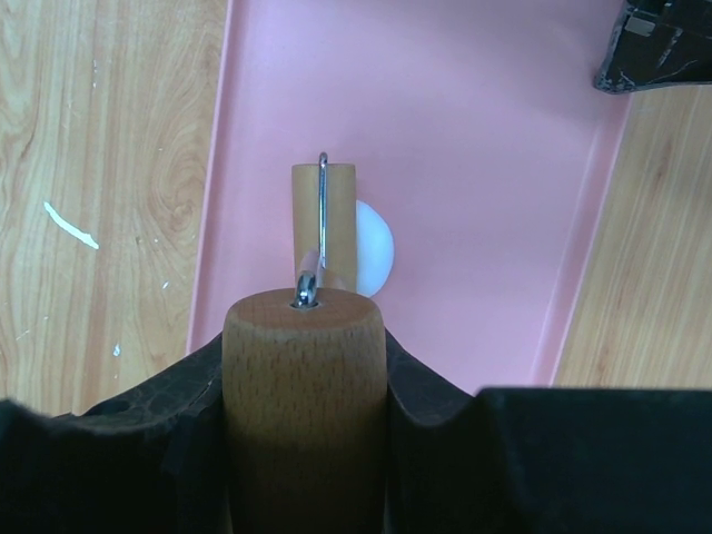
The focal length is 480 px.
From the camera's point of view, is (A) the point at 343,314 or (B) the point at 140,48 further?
(B) the point at 140,48

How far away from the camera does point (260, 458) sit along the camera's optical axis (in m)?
0.09

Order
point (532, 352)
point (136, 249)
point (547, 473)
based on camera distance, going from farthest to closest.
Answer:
point (532, 352), point (136, 249), point (547, 473)

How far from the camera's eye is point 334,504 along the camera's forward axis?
0.287 feet

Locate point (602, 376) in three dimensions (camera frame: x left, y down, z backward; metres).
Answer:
(-0.164, 0.073, -0.325)

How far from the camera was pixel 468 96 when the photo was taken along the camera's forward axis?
0.864 ft

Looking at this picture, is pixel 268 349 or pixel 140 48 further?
pixel 140 48

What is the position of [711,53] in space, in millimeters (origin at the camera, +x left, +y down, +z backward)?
(-150, -90, -208)

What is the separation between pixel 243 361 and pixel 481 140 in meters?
0.23

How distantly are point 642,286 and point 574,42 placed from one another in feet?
0.52

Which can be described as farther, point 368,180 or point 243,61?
point 368,180

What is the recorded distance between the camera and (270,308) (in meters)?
0.09

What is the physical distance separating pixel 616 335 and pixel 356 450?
0.947 feet

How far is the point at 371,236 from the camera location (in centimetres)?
25.8

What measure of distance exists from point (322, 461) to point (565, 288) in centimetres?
25.6

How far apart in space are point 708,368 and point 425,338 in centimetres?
20.8

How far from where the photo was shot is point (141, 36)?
0.23 m

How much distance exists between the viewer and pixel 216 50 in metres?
0.23

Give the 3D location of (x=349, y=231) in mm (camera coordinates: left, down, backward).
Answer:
(3, -17, -231)

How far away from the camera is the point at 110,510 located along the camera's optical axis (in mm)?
47

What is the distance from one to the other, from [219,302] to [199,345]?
2.8 centimetres

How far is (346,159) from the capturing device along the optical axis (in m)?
0.26

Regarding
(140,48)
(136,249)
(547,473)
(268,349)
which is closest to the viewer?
(547,473)
